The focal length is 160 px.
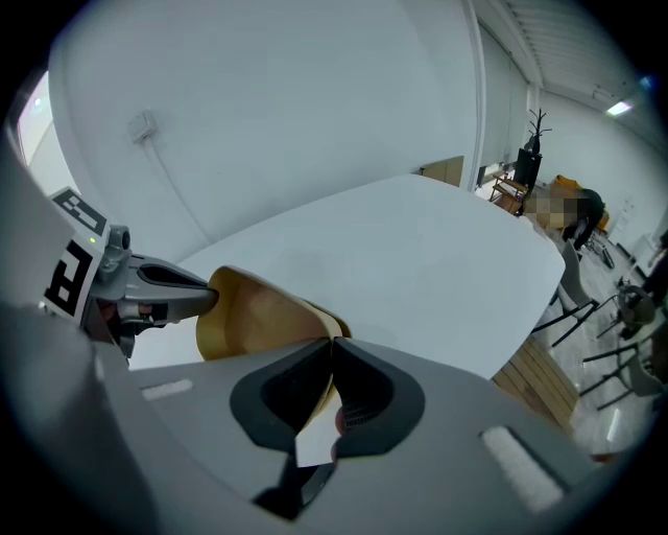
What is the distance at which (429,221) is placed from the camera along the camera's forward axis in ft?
1.065

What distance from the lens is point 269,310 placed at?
0.153 metres

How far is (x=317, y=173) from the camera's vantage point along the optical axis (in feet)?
1.877

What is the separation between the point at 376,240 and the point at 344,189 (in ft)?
1.459

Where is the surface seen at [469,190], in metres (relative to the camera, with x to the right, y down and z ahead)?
(1.248, -0.665, 1.140)

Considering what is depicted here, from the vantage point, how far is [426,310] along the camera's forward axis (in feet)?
0.637

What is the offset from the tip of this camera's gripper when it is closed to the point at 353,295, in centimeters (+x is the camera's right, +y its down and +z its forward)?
(3.3, 0.0, 13.4)

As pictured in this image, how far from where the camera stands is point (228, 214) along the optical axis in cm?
50.5

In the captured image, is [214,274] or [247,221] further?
[247,221]

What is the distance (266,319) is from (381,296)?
0.528ft

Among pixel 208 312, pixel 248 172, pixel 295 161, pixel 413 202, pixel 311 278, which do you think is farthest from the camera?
pixel 295 161

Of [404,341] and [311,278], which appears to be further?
[311,278]

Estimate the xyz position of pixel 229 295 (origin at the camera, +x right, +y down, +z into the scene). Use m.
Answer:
(-0.126, 0.040, 0.161)

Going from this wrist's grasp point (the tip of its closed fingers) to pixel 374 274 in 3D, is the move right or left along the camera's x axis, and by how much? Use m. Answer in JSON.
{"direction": "right", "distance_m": 0.071}

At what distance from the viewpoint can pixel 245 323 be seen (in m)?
0.158

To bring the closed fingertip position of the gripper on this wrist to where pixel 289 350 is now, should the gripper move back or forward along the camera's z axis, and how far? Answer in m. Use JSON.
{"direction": "back", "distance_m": 0.023}

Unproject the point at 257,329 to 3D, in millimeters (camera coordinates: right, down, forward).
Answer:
(-87, 75, 154)

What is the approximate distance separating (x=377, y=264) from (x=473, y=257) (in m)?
0.179

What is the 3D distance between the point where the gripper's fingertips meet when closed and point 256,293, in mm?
98

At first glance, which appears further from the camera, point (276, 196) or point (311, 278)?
point (276, 196)

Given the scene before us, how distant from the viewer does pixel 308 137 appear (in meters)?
0.474

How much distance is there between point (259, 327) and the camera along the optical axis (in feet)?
0.504

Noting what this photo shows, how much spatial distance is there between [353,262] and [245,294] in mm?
187

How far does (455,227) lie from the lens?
0.291 m

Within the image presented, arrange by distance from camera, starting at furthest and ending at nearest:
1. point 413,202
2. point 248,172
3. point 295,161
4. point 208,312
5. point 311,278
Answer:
point 295,161 > point 248,172 > point 413,202 > point 311,278 > point 208,312

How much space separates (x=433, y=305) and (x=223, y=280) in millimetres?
271

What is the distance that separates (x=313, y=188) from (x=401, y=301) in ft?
1.828
